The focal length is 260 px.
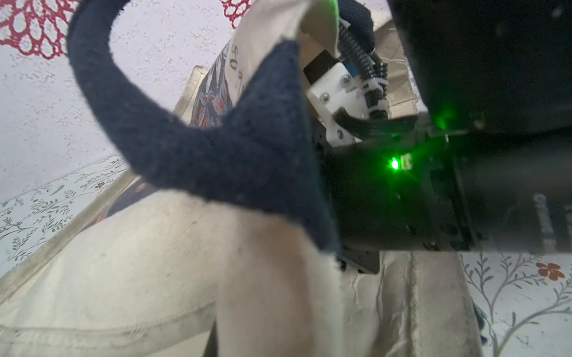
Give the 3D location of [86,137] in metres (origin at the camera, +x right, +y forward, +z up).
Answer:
(-0.392, 0.464, 0.075)

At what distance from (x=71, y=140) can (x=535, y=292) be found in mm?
648

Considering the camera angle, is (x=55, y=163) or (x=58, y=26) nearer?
(x=58, y=26)

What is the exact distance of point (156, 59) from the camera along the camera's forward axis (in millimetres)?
461

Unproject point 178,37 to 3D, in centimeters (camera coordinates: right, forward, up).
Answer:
(-20.4, 46.1, 25.1)

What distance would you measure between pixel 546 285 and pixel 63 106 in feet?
2.130

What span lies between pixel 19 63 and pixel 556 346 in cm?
68.1

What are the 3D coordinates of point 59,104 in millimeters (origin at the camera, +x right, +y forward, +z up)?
(-410, 419, 125)

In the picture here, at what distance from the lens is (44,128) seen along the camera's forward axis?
1.391 feet

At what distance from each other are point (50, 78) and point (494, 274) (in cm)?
62.9

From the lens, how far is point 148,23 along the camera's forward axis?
0.427 metres

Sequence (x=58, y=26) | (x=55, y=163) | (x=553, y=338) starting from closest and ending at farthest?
(x=553, y=338) < (x=58, y=26) < (x=55, y=163)

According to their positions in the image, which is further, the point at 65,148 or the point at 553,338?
the point at 65,148

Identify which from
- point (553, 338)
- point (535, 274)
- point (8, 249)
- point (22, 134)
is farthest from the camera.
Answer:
point (22, 134)

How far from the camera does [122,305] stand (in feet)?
0.311

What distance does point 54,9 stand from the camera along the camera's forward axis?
1.172 ft

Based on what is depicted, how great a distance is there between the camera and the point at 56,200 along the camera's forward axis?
395mm

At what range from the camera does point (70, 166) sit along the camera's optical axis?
472 millimetres

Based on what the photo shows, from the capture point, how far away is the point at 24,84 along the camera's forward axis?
382mm

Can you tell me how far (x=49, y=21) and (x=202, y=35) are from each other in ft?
0.808

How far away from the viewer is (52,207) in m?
0.383

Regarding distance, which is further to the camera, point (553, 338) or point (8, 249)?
point (8, 249)

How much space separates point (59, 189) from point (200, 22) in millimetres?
382
